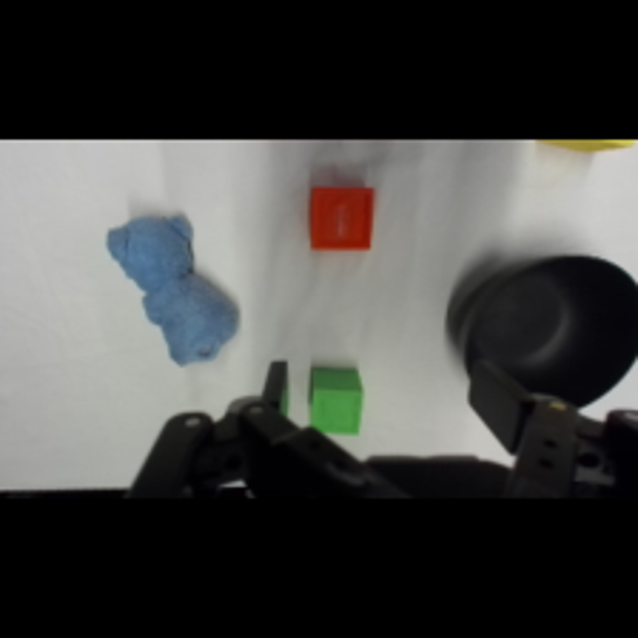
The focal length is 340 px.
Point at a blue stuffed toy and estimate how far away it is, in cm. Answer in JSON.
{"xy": [195, 320], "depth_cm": 33.8}
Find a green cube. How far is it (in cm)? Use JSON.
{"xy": [334, 394], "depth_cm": 37.7}
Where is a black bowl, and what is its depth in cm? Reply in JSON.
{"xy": [565, 328], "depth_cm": 39.0}
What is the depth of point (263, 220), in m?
0.361
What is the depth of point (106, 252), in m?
0.373
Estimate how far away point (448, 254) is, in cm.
37.4
